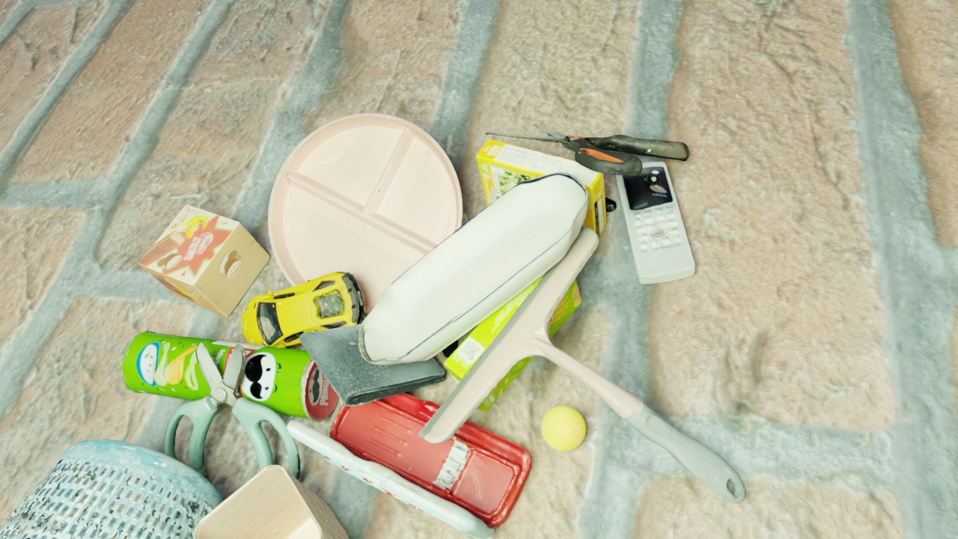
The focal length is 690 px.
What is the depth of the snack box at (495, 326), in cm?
66.5
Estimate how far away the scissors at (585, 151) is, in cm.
74.6
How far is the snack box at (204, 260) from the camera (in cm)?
82.2
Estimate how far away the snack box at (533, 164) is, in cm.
74.8
